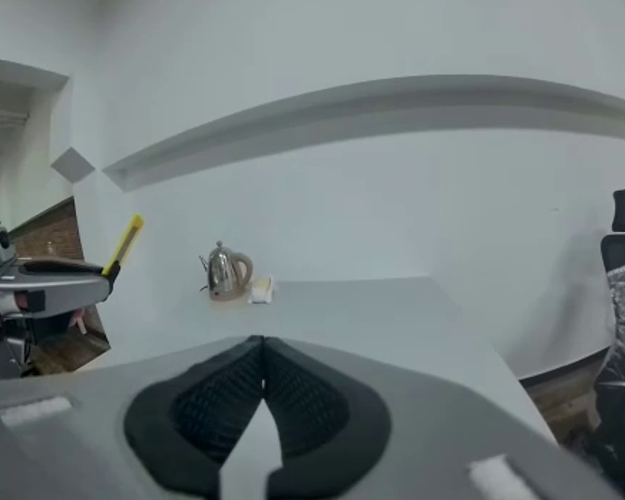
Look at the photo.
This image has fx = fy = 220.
Input: Quick one: depth of the spot at pixel (105, 96)?
A: 138.6 inches
B: 26.3 inches
C: 79.7 inches
D: 45.8 inches
Output: B
Input: Of the spot at pixel (383, 310) and the spot at pixel (382, 185), which is a longer way from the camera?
A: the spot at pixel (382, 185)
B: the spot at pixel (383, 310)
Output: A
Input: Which sits in front relative to the camera, the spot at pixel (113, 222) or the spot at pixel (218, 317)?
A: the spot at pixel (218, 317)
B: the spot at pixel (113, 222)
Output: A
Input: How far into the scene is the spot at pixel (158, 262), counting from the camera?
A: 40.3 inches
B: 21.1 inches
C: 76.8 inches
Output: A
Input: How far from the spot at pixel (382, 185) is the spot at pixel (218, 317)?
A: 59.9 inches
B: 14.0 inches
C: 28.9 inches
Output: C
